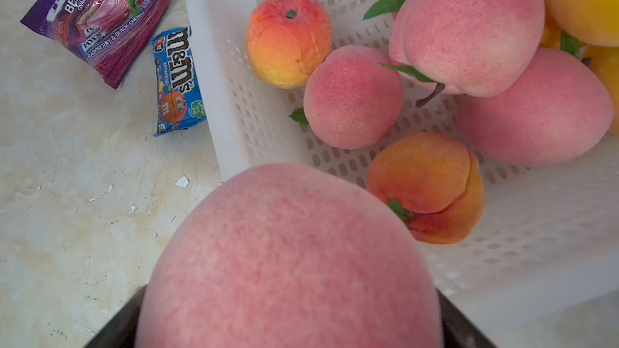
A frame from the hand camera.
To get the tool pointing straight at the large pink peach located at 353,98, which way do I go and by how much, in cm? Number only. Positive means right and up.
=> [+4.8, +1.9]
Work out how far left or right the wrinkled orange peach located at 425,173 is from the claw. [cm] Number only. Count right as positive.
=> +8.8
Give the distance from the end effector fingertips to the white perforated basket located at 589,224. [cm] Number only.
=> 17.8
how far ahead along the gripper direction is the wrinkled orange peach located at 425,173
[cm] Number only.
=> 8.9
What distance along the pointing axis separates the jaws from the large pink peach located at 353,98, in cm? Number only.
=> 12.8
